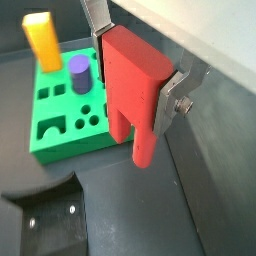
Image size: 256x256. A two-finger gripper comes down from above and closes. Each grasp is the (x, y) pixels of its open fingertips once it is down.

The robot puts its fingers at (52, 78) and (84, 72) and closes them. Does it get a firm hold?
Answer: No

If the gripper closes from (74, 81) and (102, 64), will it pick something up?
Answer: No

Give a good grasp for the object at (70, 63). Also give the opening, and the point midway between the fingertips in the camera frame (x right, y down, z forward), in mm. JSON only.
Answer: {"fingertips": [[66, 81], [95, 72]], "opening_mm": 71, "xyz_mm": [-105, -92, 377]}

